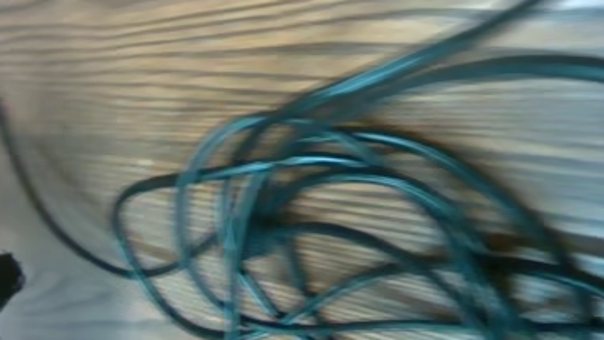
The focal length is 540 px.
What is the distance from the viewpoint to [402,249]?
181 mm

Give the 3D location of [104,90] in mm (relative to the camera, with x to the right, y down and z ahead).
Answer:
(-91, -36, 255)

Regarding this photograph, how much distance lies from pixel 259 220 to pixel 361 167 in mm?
57

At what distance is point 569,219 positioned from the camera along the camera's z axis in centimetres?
14.5

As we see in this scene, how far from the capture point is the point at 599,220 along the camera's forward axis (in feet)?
0.459

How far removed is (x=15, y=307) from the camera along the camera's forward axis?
0.405 m

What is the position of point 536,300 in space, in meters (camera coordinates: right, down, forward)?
(0.070, 0.039, 0.157)

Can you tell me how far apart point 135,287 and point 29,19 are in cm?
14.7

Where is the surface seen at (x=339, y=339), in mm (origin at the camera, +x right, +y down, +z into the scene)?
(15, 67, 212)

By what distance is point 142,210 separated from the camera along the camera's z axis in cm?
26.6

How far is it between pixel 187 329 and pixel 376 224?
0.138 meters

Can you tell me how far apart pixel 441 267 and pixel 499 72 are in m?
0.066

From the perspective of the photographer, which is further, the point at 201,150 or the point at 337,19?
the point at 201,150

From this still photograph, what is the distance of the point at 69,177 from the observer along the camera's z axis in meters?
0.298

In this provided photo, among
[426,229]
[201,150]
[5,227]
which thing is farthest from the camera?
[5,227]

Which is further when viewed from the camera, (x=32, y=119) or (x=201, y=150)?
(x=32, y=119)

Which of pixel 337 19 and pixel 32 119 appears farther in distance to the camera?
pixel 32 119

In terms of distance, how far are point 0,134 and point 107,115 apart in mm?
115

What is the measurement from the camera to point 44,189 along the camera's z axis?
1.049 ft

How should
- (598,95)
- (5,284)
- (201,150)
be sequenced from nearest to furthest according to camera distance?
(598,95)
(201,150)
(5,284)

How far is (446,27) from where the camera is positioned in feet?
0.492

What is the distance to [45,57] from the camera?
0.277 metres
